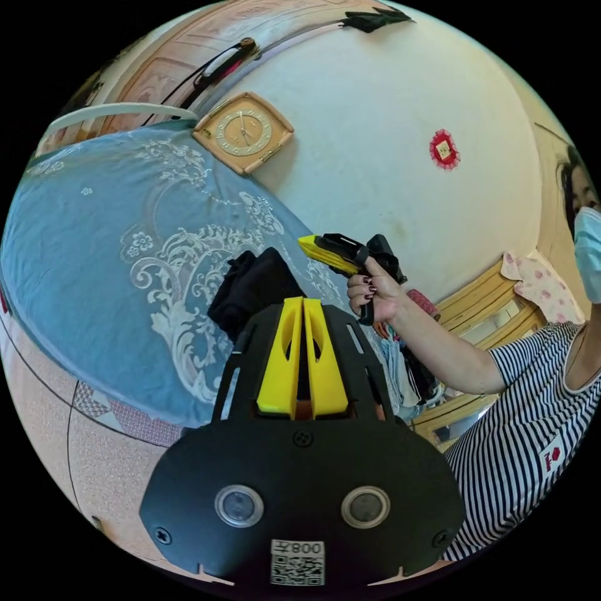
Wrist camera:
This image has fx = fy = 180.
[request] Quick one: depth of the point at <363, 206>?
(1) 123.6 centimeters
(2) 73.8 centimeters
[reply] 1
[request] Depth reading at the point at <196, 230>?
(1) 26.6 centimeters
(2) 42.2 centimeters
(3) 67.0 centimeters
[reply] 2
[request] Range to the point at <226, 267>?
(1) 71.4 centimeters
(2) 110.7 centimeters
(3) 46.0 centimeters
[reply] 3
